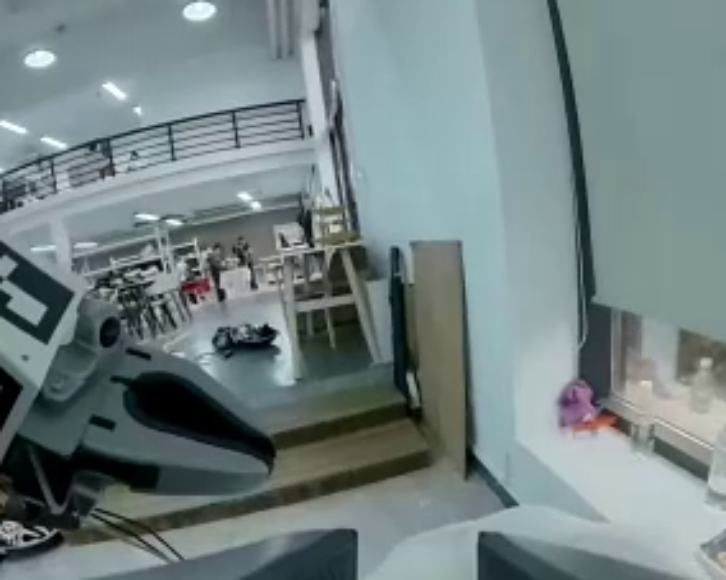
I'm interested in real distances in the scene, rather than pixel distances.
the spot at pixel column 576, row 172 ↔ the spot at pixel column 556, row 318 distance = 44.0 cm
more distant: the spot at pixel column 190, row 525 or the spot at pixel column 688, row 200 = the spot at pixel column 190, row 525
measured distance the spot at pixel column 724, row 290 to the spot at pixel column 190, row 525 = 211.0 cm
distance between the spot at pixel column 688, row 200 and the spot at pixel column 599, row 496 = 73.0 cm
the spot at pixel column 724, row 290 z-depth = 58.6 cm
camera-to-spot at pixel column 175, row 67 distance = 612.6 cm
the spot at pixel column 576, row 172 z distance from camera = 100.7 cm
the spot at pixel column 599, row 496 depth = 73.7 cm
